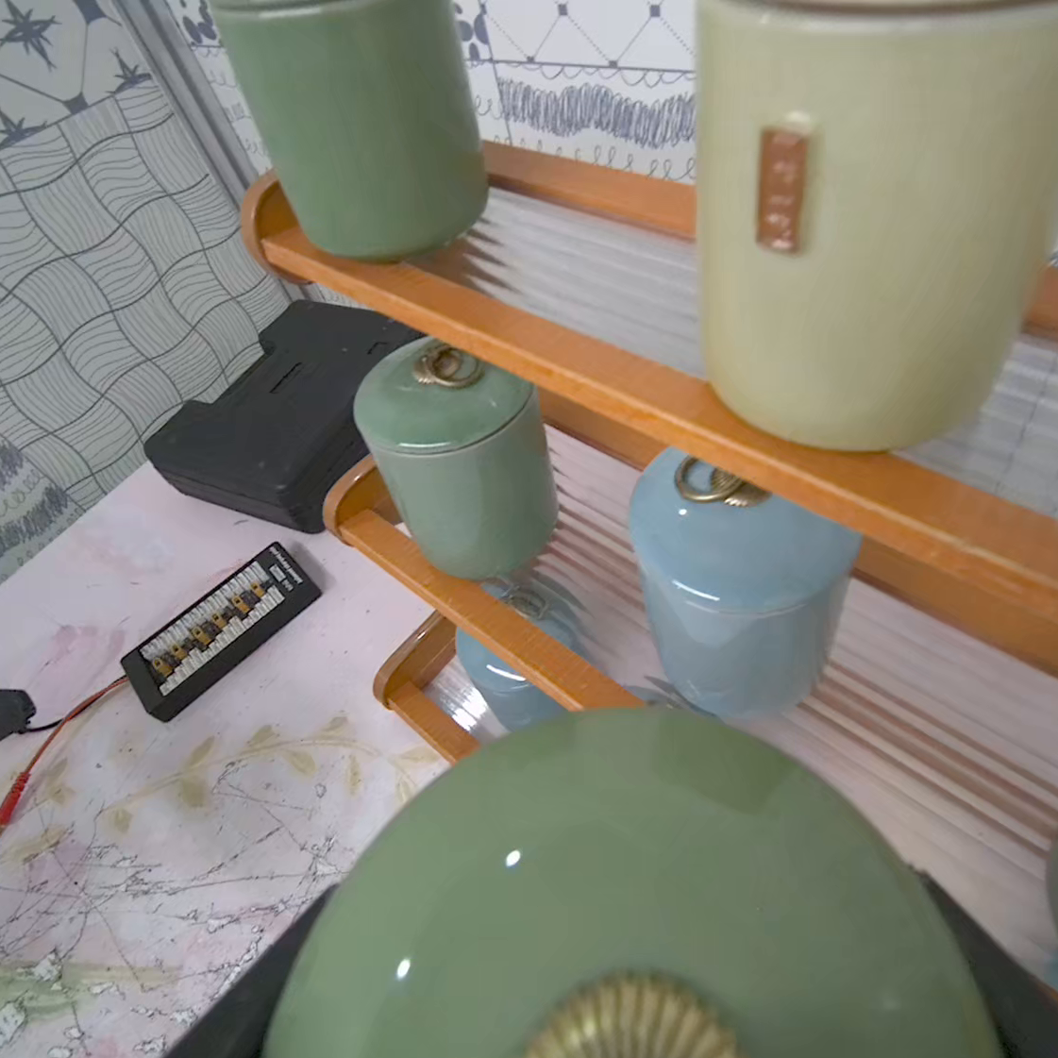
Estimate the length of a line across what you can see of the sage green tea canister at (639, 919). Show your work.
True size ≈ 6.8 cm
Edges: (318, 919), (944, 919)
Size in the image = 944 - 318 = 626 px
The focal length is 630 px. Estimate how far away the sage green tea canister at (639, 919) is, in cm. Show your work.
Depth = focal length · true size / size in the image = 630 · 6.8 / 626 = 6.8 cm
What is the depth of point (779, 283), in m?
0.130
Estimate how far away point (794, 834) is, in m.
0.067
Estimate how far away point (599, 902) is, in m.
0.061
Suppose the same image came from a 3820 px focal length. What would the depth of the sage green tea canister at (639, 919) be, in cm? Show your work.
Depth = focal length · true size / size in the image = 3820 · 6.8 / 626 = 41.5 cm
